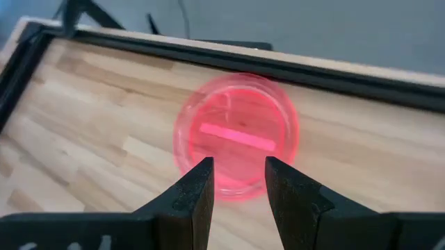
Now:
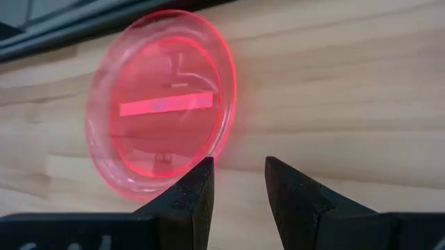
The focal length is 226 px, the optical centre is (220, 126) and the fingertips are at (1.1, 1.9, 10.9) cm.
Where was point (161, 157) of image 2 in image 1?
[228, 173]
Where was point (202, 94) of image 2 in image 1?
[268, 140]
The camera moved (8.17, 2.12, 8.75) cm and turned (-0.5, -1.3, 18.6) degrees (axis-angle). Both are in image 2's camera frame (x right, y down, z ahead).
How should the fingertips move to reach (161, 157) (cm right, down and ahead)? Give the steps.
In image 1: (228, 173)
Lens distortion: small
Corrected for the turn = (228, 173) rotated by (0.5, 1.3, -18.6) degrees = (247, 165)
Parallax in x = 247 - 161 = 86 px
Pixels from centre = 247 - 220 = 27 px
Depth = (focal length * move right - pixels from centre * move ahead) / parallax = (226 * 8.17 - 27 * 8.75) / 86 = (1846.42 - 236.25) / 86 = 1610.17 / 86 = 18.7 cm
Right of the camera = (x - centre x) * depth / focal length = (161 - 220) * 18.7 / 226 = -4.9 cm
Down from the camera = (y - centre y) * depth / focal length = (157 - 126) * 18.7 / 226 = 2.6 cm
Offset = (right, down, depth) - fingertips = (-4.9, 2.6, 18.7) - (1.1, 1.9, 10.9) = (-6.0, 0.7, 7.8) cm
Is that point where the fingertips would close? no
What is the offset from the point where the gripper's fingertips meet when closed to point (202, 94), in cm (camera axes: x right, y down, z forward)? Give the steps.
In image 1: (268, 140)
Lens distortion: small
Corrected for the turn = (268, 140) rotated by (0.5, 1.3, -18.6) degrees = (275, 121)
Parallax in x = 275 - 202 = 73 px
Pixels from centre = 275 - 220 = 55 px
Depth = (focal length * move right - pixels from centre * move ahead) / parallax = (226 * 8.17 - 55 * 8.75) / 73 = (1846.42 - 481.25) / 73 = 1365.17 / 73 = 18.7 cm
Right of the camera = (x - centre x) * depth / focal length = (202 - 220) * 18.7 / 226 = -1.5 cm
Down from the camera = (y - centre y) * depth / focal length = (94 - 126) * 18.7 / 226 = -2.6 cm
Offset = (right, down, depth) - fingertips = (-1.5, -2.6, 18.7) - (1.1, 1.9, 10.9) = (-2.6, -4.5, 7.8) cm
Is that point where the fingertips would close? no
